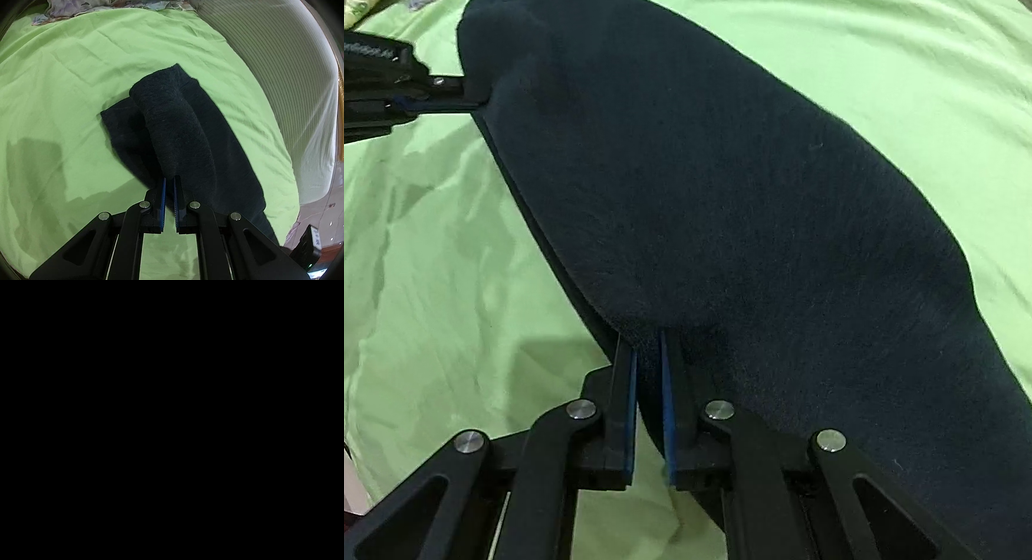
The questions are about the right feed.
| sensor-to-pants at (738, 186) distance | 5.4 in |
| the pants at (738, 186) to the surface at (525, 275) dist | 3.9 in |
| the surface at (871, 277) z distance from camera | 5.0 in |
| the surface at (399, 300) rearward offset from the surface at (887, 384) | 1.8 in |
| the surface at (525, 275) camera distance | 6.0 in |
